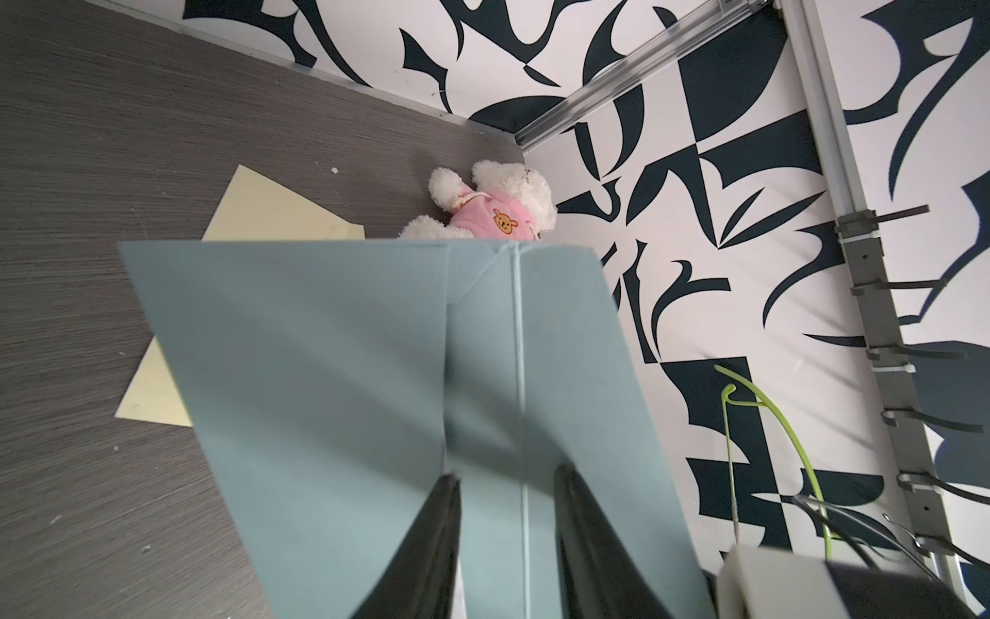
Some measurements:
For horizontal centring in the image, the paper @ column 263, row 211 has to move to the right.
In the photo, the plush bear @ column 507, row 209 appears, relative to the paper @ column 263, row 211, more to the right.
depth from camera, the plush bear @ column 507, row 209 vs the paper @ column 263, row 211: farther
